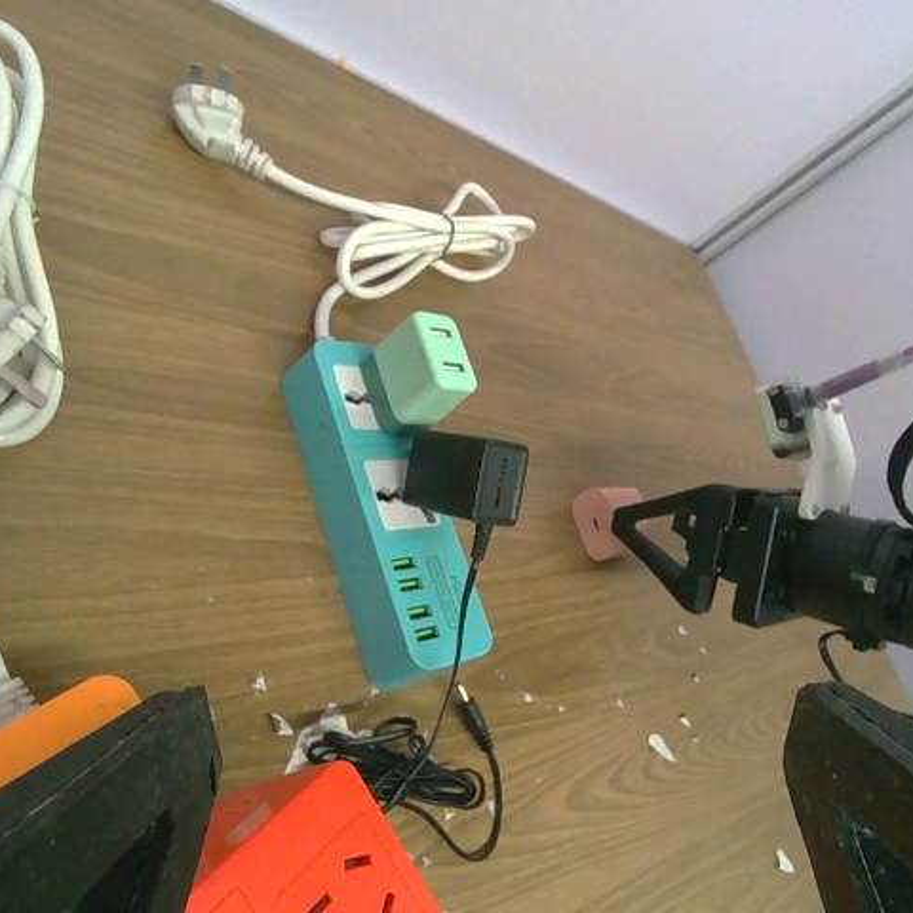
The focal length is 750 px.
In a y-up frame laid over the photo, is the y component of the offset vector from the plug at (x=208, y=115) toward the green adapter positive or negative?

negative

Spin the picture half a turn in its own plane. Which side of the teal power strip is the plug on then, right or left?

right

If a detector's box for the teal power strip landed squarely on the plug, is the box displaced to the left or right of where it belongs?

left

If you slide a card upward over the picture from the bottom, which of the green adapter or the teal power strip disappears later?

the green adapter

